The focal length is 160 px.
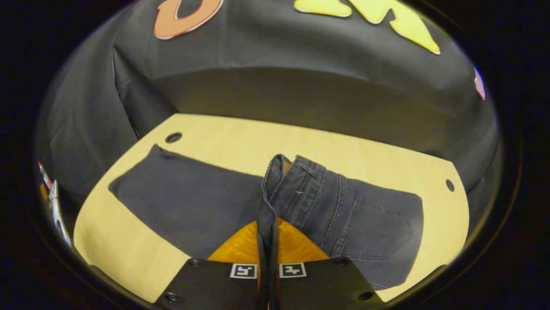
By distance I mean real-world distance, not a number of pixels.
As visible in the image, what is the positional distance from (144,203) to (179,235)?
0.10 metres

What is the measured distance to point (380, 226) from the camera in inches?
6.57

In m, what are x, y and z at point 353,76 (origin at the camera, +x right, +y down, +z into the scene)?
(0.159, -0.177, 0.245)

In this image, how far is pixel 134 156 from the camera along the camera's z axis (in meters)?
0.27

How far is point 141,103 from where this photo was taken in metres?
0.38

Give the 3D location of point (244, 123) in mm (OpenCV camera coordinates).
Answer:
(-76, -90, 379)

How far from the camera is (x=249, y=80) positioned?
0.30 metres

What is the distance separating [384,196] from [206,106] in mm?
478

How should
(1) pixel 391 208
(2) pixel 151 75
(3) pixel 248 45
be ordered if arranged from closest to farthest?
(1) pixel 391 208, (3) pixel 248 45, (2) pixel 151 75

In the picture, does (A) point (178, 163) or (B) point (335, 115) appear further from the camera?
(B) point (335, 115)

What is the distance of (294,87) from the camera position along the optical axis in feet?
0.99

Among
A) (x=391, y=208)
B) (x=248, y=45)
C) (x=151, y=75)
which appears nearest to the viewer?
(x=391, y=208)

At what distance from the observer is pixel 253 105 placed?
1.183 feet

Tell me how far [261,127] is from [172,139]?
22.8cm

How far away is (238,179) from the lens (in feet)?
0.80

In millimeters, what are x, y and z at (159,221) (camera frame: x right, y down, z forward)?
(-173, 114, 167)

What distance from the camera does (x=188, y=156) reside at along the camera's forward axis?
0.910 feet

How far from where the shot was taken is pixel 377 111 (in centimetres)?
29.5

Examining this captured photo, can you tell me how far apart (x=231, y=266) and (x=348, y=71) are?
353 mm

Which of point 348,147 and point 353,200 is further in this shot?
point 348,147

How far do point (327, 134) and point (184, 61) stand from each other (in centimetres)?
41.1

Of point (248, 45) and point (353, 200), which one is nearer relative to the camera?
point (353, 200)

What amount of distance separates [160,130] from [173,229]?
0.34 metres
